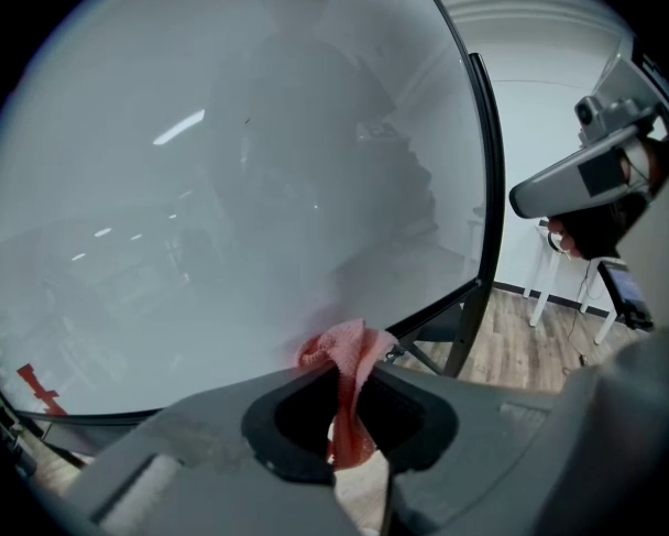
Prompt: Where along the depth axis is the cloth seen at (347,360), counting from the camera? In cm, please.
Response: The cloth seen at (347,360) sits about 9.2 centimeters away.

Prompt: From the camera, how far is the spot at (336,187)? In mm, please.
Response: I'd estimate 108 millimeters.

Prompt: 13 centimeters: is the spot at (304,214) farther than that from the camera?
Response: no

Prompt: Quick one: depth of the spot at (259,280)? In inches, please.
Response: The depth is 4.3 inches.

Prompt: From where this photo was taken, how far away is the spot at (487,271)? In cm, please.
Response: 18.4 centimeters, roughly.

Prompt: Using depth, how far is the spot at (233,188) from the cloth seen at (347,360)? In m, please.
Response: I'd say 0.115 meters.

